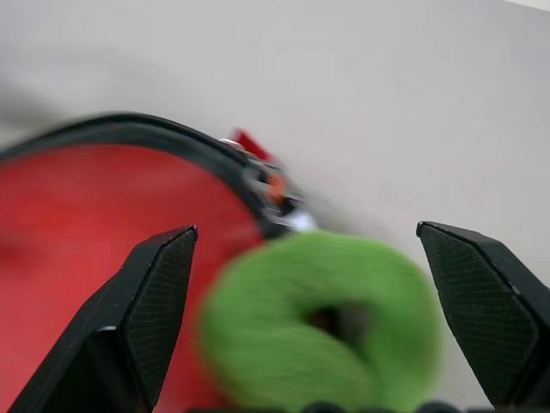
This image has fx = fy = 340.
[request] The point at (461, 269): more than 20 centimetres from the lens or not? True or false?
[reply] false
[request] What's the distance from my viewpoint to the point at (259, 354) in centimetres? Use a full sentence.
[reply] The point at (259, 354) lies at roughly 9.7 centimetres from the camera.
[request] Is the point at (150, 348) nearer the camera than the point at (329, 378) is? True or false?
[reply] true
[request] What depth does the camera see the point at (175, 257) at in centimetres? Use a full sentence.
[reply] The distance from the camera to the point at (175, 257) is 8.7 centimetres.
